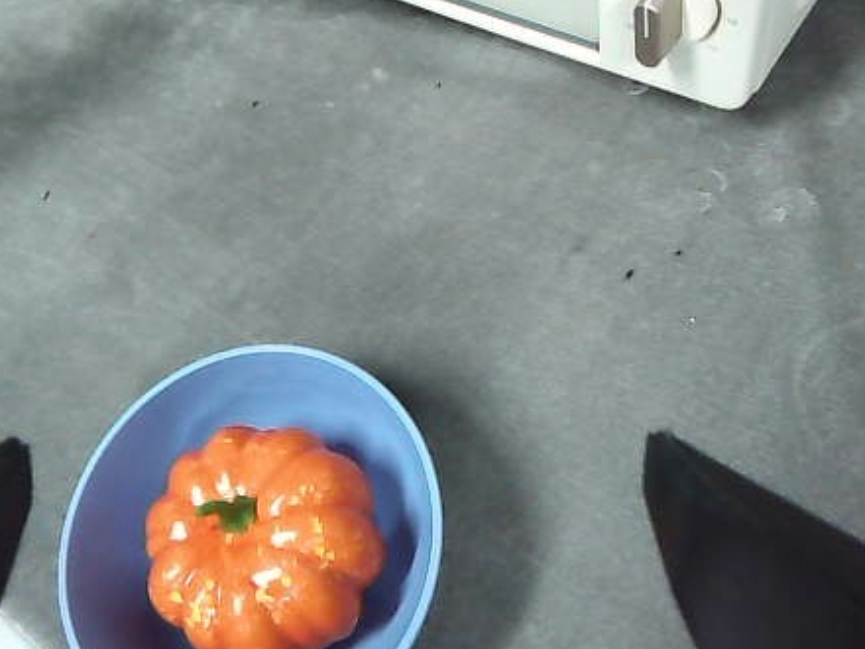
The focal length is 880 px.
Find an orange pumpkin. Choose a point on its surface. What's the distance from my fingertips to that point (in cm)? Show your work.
Where the fingertips would meet: pixel (341, 463), depth: about 12.3 cm
Orange pumpkin: pixel (264, 537), depth: about 29.2 cm
Forward = object depth - fingertip depth = 29.2 - 12.3 = 16.9 cm
Right of the fingertips: about -2.4 cm
Down from the fingertips: about 6.5 cm
Distance = sqrt(forward^2 + right^2 + down^2) = sqrt(16.9^2 + (-2.4)^2 + 6.5^2) = 18.3 cm
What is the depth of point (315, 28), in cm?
48.9
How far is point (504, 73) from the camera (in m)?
0.437
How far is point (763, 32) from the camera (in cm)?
32.4
